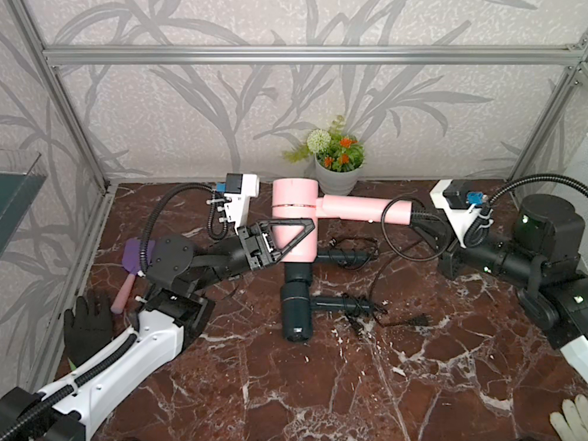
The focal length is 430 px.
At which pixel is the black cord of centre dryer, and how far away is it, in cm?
(333, 240), 108.1 cm
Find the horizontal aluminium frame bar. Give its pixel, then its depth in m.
(549, 53), 0.983 m
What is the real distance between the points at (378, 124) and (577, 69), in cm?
45.1
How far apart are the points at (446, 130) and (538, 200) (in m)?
0.675
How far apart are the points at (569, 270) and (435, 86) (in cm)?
65.5
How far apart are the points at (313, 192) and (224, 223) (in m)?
0.137
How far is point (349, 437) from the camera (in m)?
0.811
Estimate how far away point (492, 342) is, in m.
0.930
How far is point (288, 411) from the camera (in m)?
0.838
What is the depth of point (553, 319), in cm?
48.9
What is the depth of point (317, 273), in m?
1.035
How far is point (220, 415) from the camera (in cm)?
83.6
